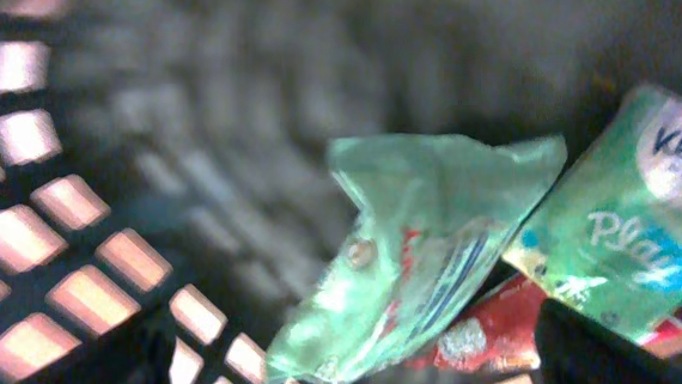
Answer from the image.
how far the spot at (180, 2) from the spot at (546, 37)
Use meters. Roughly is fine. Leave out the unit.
0.13
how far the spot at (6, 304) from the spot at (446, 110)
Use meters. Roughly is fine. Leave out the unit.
0.16
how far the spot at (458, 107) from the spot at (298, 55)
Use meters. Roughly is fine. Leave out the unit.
0.06
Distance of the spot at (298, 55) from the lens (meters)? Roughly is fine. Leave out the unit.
0.14
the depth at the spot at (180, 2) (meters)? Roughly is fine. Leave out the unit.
0.14
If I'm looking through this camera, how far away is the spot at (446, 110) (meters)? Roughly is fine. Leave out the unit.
0.15
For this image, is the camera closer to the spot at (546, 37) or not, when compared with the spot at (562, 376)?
No
